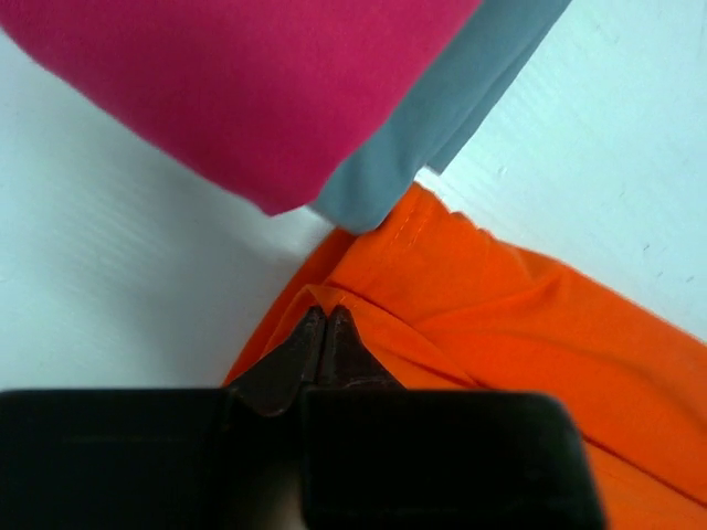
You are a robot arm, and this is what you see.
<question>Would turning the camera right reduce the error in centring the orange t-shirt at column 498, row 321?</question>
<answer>yes</answer>
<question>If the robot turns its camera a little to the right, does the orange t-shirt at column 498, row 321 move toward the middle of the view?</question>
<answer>yes</answer>
